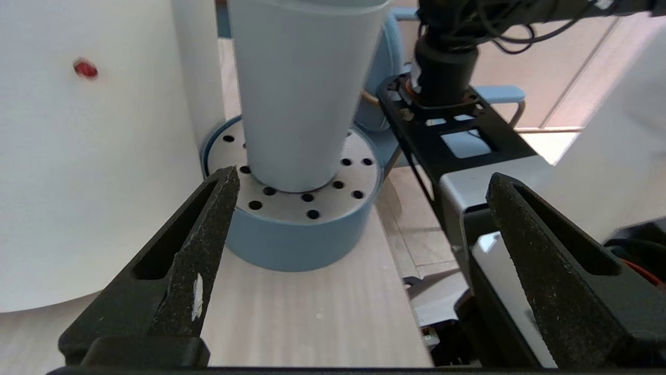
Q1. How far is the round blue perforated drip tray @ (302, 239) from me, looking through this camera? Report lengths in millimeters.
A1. 207

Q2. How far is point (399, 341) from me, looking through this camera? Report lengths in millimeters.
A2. 202

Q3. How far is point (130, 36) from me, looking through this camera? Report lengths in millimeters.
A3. 127

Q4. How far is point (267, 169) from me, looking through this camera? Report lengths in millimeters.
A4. 211

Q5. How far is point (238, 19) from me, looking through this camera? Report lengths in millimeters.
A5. 154

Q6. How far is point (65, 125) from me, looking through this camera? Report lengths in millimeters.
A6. 127

